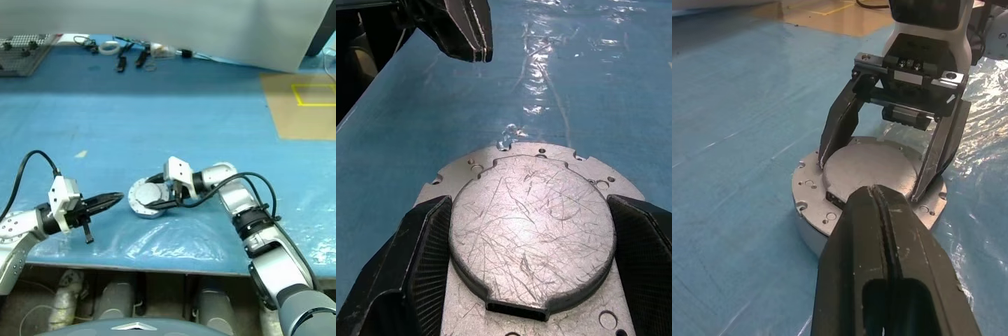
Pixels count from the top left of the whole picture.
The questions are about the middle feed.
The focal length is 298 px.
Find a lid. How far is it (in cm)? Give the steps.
Location: (530, 230)
Edges: (478, 177), (585, 297)
Apparent size = sqrt((585 - 478)**2 + (297 - 177)**2) = 161 px
Actual size ~ 5.1 cm
Depth = focal length * actual size / apparent size = 298 * 5.1 / 161 = 9.4 cm
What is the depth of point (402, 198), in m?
0.16
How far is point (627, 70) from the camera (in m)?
0.26
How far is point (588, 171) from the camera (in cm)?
11.5
